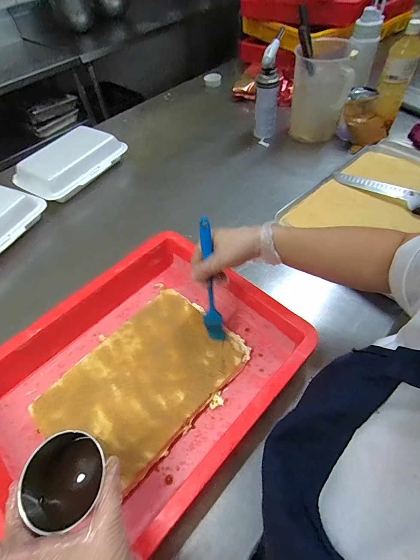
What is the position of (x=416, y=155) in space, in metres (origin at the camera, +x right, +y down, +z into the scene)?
(0.560, -0.337, 0.780)

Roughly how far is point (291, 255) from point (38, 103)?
1933 millimetres

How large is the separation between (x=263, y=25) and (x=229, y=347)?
4.162 ft

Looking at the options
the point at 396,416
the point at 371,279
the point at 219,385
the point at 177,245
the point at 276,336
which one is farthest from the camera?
the point at 177,245

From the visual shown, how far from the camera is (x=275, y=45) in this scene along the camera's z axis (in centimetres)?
73.3

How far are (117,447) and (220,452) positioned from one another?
14.5cm

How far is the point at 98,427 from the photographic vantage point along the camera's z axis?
40.9cm

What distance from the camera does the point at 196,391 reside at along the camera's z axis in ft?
1.429

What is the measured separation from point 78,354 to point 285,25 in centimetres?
124.5

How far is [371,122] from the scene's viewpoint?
804 mm

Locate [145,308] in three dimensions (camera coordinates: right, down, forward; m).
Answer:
(-0.118, 0.052, 0.524)

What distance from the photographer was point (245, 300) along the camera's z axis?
1.616 feet

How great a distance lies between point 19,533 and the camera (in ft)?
0.883

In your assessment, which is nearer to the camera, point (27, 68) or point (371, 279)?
point (371, 279)

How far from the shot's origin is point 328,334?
1.676 feet

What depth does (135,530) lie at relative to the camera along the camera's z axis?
368 mm

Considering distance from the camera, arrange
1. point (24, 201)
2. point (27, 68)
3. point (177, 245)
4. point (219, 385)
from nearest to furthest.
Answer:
point (219, 385) < point (177, 245) < point (24, 201) < point (27, 68)

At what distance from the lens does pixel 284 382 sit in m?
0.388

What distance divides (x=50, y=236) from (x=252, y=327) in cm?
57.9

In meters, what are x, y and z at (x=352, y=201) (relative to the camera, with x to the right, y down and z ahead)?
(0.341, -0.187, 0.689)

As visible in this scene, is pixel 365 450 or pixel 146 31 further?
pixel 146 31

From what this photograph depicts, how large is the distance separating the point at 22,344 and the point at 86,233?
39.2 centimetres

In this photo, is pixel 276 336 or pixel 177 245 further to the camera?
pixel 177 245
